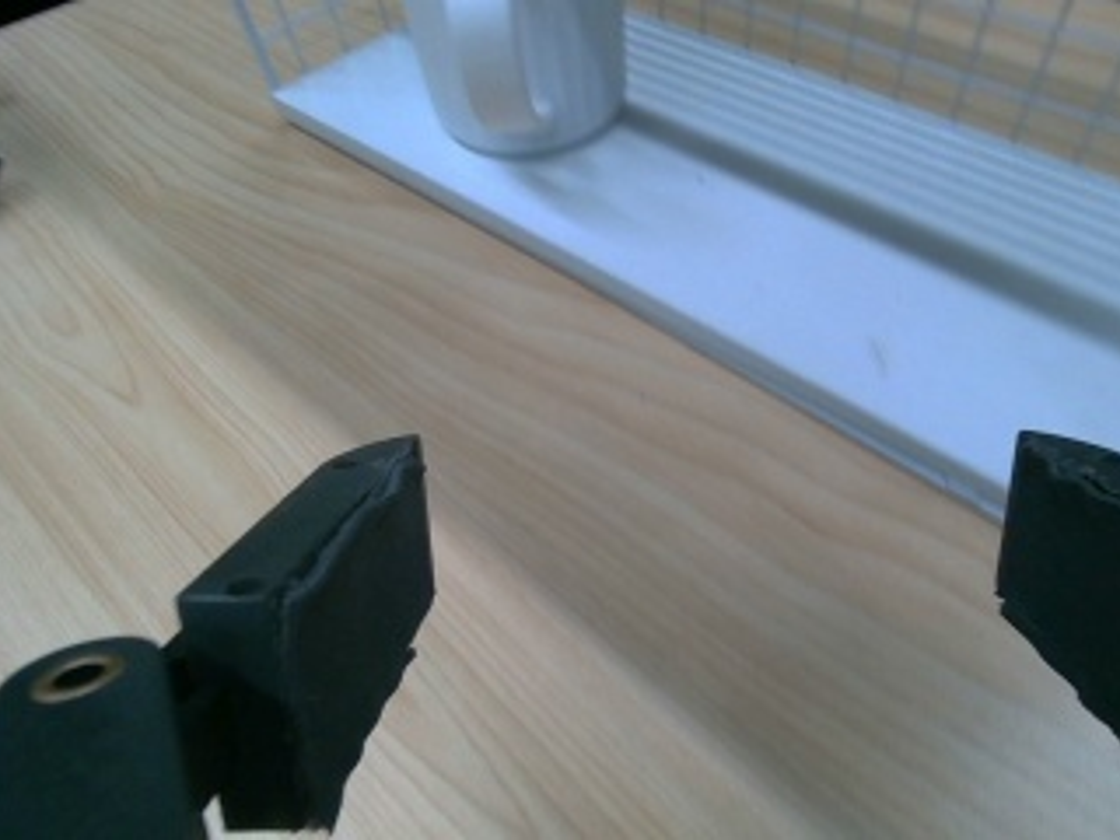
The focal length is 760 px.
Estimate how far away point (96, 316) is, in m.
0.280
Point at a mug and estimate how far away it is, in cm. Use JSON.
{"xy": [523, 71], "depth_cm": 27.1}
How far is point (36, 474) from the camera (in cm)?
23.7
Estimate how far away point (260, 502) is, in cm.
22.9
